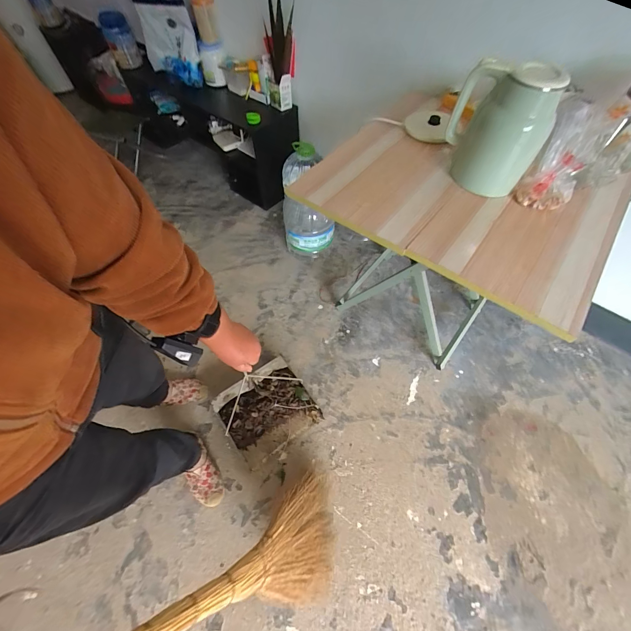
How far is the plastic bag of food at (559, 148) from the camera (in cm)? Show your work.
Endpoints: (592, 102), (535, 209)
Physical size ≈ 27.9 cm
Apparent size = √((592 - 535)² + (209 - 102)²) = 121 px
Focal length ≈ 300 px
Depth = focal length · physical size / apparent size = 300 · 27.9 / 121 = 69.2 cm
